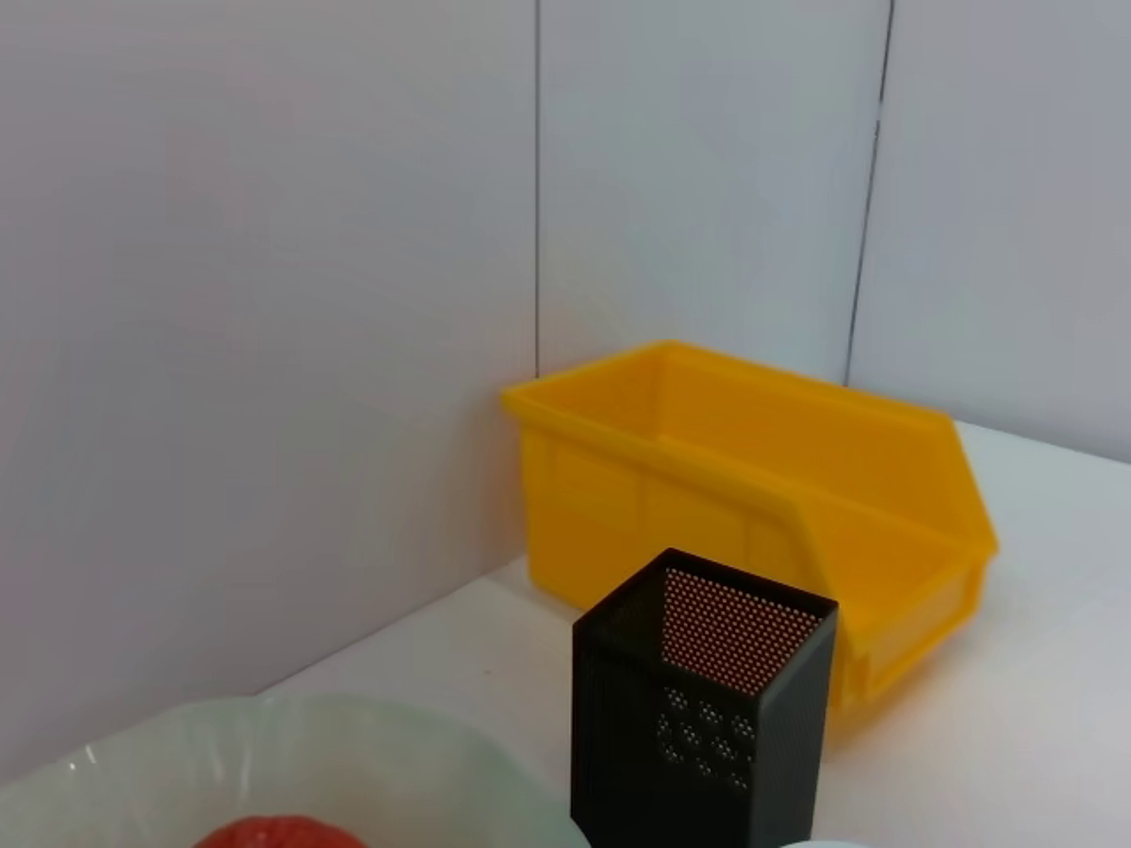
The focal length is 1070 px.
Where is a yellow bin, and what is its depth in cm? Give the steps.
Position in the image: (831, 490)
Opposite edges: (523, 464), (979, 587)
Size in the image = √((979 − 523)² + (587 − 464)²) = 472 px
Actual size ≈ 23.6 cm
Distance from the camera = focal length × actual size ÷ size in the image = 1070 × 23.6 ÷ 472 = 53.5 cm
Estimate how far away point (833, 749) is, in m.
0.48
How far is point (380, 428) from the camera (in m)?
0.53
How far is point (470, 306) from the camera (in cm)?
55.7
